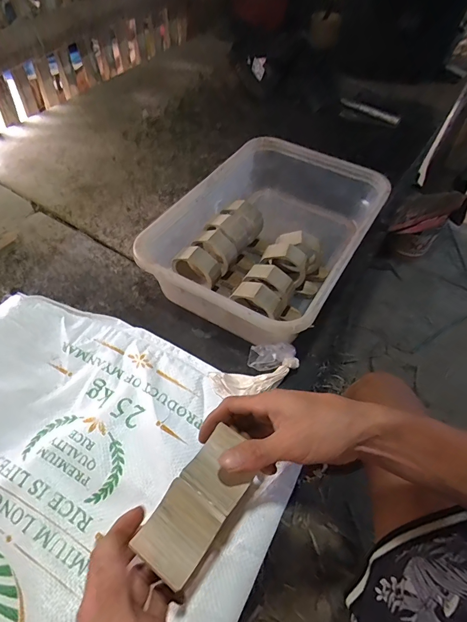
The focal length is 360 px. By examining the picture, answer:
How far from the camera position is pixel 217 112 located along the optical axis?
883mm

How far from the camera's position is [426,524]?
432 millimetres

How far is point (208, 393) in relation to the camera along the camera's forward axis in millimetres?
434

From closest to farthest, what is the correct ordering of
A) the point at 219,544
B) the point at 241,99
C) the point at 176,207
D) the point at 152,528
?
the point at 152,528
the point at 219,544
the point at 176,207
the point at 241,99

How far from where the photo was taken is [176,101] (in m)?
0.882

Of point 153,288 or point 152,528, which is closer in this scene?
point 152,528

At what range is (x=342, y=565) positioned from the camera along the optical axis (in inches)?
32.06

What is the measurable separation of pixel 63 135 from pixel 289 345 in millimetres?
670

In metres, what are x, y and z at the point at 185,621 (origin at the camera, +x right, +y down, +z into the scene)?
(-0.041, 0.268, 0.310)

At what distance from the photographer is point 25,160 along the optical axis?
2.333 ft

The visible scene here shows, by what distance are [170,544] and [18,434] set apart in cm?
23.2

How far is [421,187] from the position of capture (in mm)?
1470

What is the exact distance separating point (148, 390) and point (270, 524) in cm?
19.4

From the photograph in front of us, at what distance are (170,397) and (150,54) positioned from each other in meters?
1.022

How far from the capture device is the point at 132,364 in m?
0.446

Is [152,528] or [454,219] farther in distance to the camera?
[454,219]

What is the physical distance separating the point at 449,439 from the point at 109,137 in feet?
2.636

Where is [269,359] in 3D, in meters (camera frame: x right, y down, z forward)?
(0.043, 0.058, 0.432)

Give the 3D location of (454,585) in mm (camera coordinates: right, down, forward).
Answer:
(242, 302, 396)

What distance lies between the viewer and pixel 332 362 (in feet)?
3.457

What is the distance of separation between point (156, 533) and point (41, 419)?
0.213m

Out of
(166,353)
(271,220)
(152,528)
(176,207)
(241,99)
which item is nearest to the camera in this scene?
(152,528)

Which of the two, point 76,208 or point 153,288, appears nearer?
point 153,288
